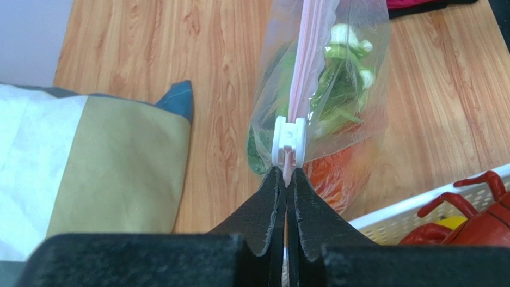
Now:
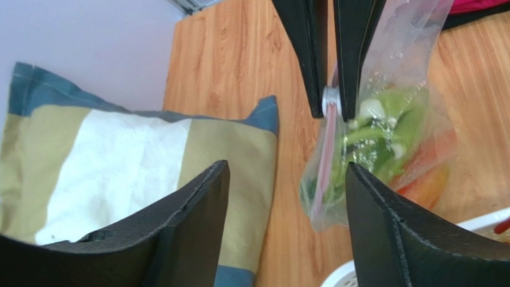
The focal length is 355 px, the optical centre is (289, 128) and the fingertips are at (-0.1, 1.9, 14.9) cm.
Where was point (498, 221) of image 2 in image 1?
[422, 203]
